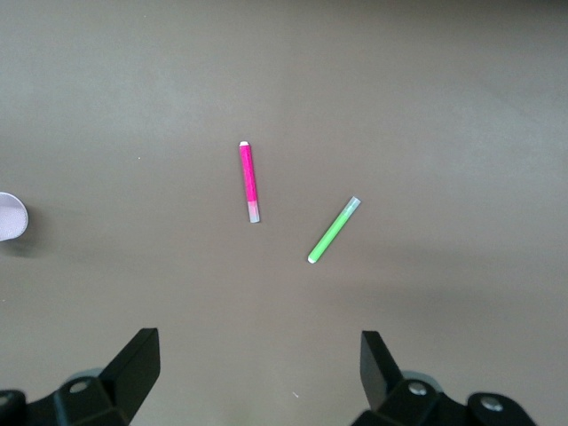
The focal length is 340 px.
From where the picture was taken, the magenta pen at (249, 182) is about 56.1 centimeters away.
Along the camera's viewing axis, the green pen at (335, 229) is 56.9 centimeters out.
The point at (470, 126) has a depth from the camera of 54.6 centimeters.
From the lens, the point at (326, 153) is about 55.9 centimeters away.
